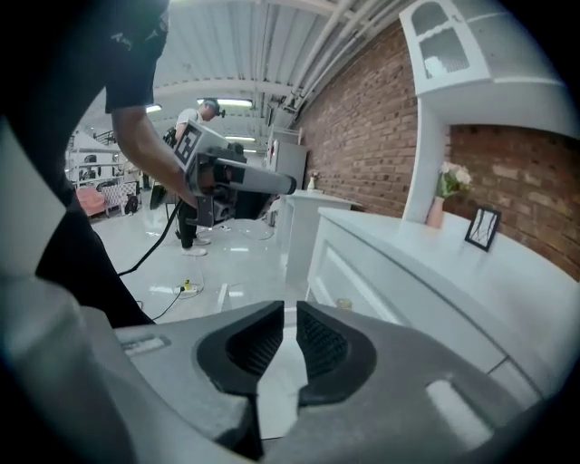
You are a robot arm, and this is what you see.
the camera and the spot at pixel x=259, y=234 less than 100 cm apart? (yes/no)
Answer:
no
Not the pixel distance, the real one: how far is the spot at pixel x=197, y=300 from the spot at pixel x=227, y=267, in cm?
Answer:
I get 48.9 cm.
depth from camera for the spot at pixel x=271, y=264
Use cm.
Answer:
It's roughly 157.3 cm from the lens.
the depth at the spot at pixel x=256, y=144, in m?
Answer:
Close to 4.934 m.
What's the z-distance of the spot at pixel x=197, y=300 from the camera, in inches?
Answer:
37.2 in or so.
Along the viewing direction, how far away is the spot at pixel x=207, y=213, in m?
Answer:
Roughly 0.201 m from the viewpoint.
